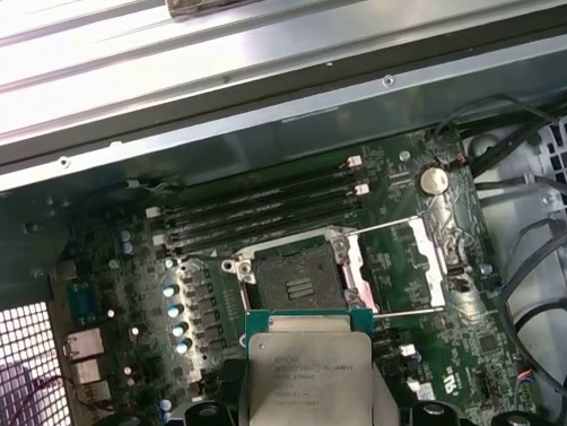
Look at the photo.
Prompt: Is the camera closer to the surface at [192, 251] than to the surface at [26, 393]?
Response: no

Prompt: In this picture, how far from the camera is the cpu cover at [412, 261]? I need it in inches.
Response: 12.8in

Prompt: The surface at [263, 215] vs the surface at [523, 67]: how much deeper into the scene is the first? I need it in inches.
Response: 4.8in

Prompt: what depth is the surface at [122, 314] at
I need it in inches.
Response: 12.9in

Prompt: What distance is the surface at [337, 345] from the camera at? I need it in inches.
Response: 6.3in

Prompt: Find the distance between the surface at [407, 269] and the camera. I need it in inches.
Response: 12.8in

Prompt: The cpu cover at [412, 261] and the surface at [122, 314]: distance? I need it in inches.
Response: 8.4in

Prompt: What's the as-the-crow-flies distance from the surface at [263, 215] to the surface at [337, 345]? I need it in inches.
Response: 7.0in

